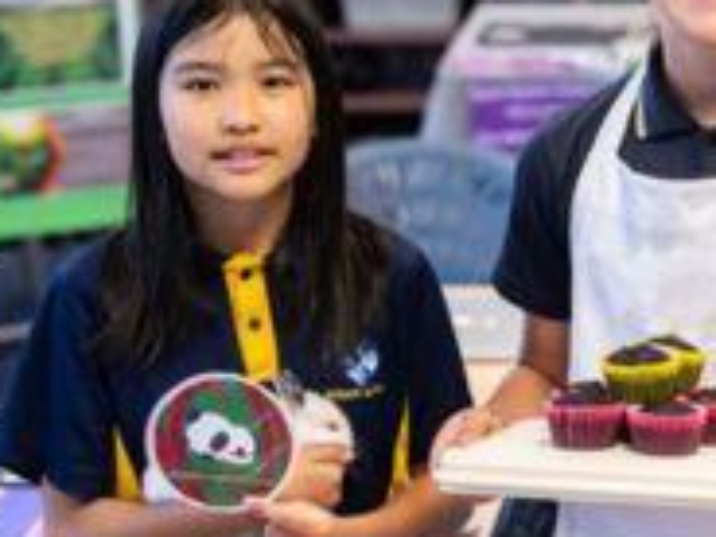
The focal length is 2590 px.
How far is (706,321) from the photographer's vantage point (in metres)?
2.02

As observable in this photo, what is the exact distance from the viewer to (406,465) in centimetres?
212

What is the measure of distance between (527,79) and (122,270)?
9.98ft

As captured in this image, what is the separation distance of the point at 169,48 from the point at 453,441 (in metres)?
0.39

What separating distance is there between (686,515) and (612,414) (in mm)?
200

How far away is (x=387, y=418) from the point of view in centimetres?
210

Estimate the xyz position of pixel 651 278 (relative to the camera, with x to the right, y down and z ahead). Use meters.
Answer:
(0.23, 0.01, 2.03)

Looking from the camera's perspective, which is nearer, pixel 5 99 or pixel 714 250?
pixel 714 250

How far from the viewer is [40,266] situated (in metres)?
6.44

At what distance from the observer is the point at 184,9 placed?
80.7 inches

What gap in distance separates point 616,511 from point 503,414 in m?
0.12

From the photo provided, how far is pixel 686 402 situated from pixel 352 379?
0.32 meters

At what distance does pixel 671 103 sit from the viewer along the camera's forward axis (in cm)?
204

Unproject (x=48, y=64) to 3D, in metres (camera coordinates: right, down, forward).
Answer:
(-0.64, -0.43, 5.61)

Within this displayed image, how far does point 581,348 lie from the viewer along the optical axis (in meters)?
2.07

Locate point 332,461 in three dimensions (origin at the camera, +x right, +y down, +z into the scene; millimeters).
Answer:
(-19, 146, 1975)

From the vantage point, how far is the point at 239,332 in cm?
207

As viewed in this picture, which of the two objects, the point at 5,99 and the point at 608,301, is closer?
the point at 608,301

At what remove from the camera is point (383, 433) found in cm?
209

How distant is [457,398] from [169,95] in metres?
0.34
